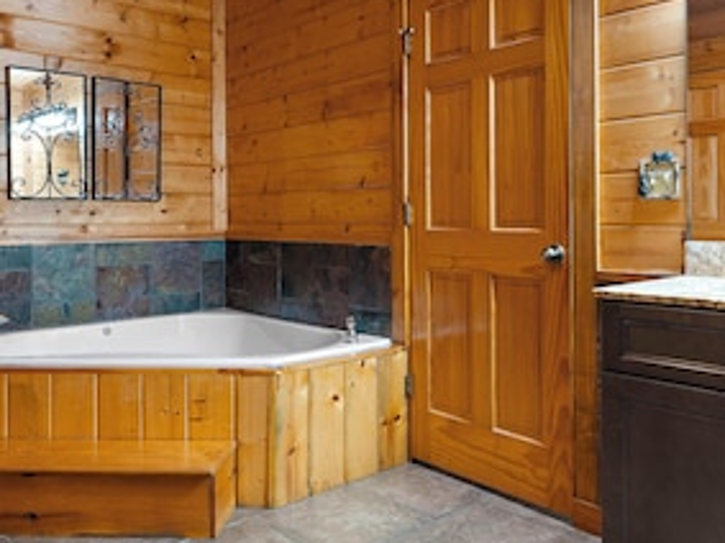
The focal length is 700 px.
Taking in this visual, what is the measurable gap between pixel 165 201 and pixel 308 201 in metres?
0.94

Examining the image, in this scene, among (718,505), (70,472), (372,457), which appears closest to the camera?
(718,505)

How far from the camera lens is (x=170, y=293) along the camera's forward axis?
402cm

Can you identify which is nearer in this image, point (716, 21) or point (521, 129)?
point (716, 21)

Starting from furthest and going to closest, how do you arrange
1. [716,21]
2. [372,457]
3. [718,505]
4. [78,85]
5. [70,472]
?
[78,85], [372,457], [70,472], [716,21], [718,505]

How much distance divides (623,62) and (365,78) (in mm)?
1310

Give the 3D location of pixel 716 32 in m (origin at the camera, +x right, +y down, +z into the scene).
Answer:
(1.06, -0.72, 2.01)

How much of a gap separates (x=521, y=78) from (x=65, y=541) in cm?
226

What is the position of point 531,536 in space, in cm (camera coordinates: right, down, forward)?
(58, 88, 240)

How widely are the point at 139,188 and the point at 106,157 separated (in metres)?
0.24

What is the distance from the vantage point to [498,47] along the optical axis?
8.53 feet

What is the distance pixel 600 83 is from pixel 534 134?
0.31 m

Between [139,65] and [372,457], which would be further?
[139,65]

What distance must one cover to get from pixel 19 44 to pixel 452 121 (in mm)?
2229

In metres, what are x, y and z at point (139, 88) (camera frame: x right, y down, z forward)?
(-1.22, -1.02, 3.84)

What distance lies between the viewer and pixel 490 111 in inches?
104

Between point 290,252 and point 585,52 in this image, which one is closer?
point 585,52

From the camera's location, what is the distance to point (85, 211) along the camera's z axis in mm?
3739

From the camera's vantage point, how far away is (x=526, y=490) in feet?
8.62

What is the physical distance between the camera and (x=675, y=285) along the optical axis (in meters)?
1.82

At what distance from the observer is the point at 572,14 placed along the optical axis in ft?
7.61

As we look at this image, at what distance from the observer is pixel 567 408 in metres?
2.45

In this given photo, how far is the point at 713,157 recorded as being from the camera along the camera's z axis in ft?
6.68
